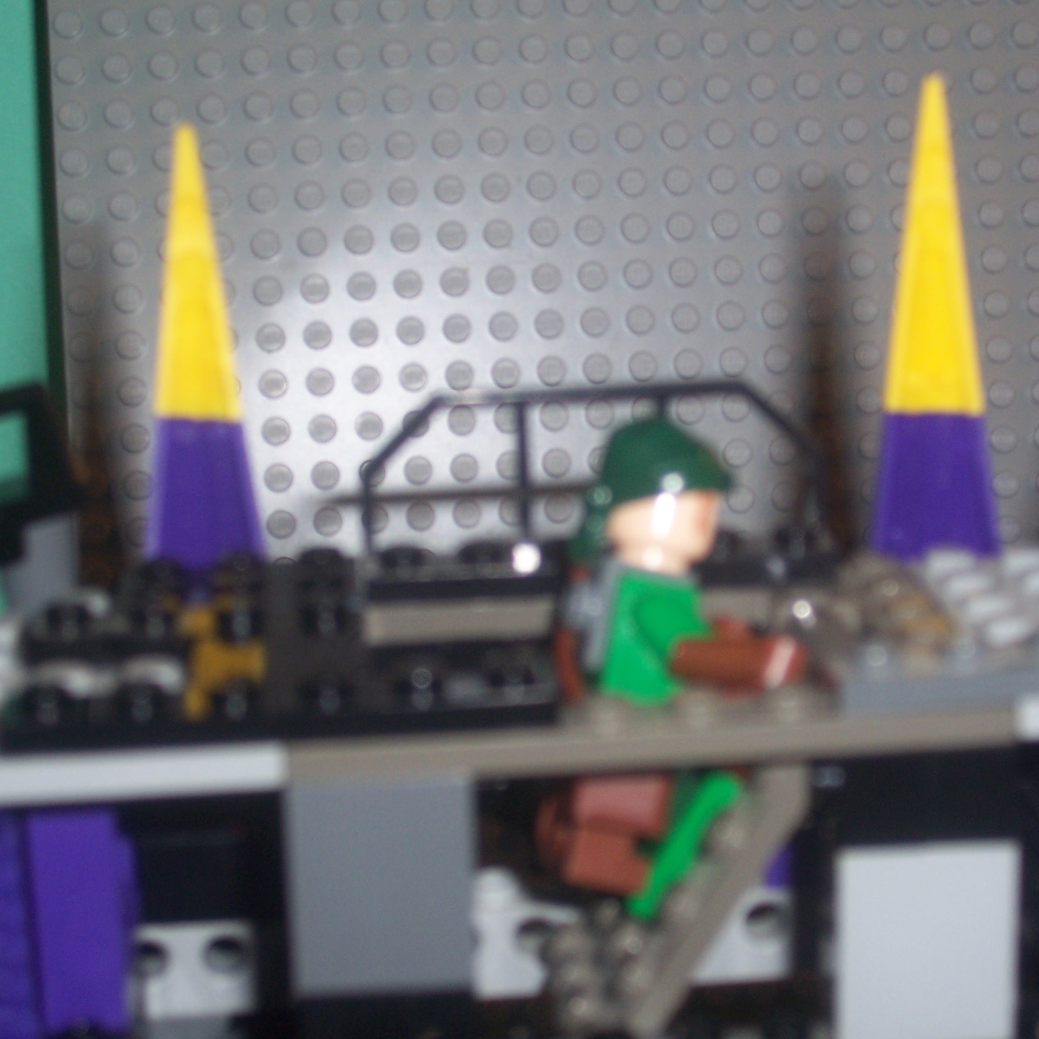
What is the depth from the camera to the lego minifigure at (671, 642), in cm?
24.4
